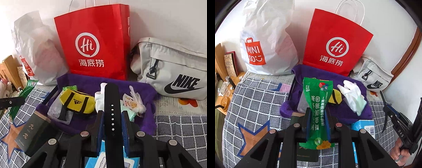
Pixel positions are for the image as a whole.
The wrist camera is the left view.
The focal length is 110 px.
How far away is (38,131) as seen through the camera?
208 mm

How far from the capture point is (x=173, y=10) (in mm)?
245

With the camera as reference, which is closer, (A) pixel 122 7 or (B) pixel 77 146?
(B) pixel 77 146

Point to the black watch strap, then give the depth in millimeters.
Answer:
[112, 124], 110 millimeters

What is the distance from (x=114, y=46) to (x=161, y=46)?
0.440 ft

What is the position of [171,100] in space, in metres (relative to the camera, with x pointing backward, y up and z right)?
(-0.299, -0.054, 0.225)

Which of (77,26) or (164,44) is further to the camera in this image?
(77,26)

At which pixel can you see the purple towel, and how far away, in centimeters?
(147, 93), 29.2 centimeters

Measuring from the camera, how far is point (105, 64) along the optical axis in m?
0.342

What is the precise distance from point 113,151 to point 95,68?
0.990 feet

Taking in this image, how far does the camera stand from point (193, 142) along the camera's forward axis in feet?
0.565

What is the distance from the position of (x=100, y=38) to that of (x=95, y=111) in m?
0.209

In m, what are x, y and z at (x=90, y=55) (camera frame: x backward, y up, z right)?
(-0.337, 0.093, -0.045)

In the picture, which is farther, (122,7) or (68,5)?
(68,5)

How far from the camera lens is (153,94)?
276 millimetres

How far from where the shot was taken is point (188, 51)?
224 millimetres

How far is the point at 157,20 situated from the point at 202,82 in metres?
0.261

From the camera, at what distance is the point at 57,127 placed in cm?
25.5

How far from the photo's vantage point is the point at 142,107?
25.8 cm
